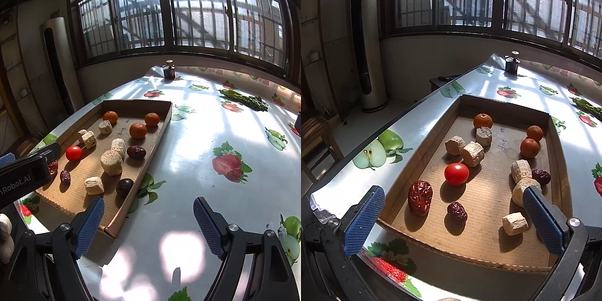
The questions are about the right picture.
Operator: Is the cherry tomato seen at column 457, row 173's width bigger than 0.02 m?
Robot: Yes
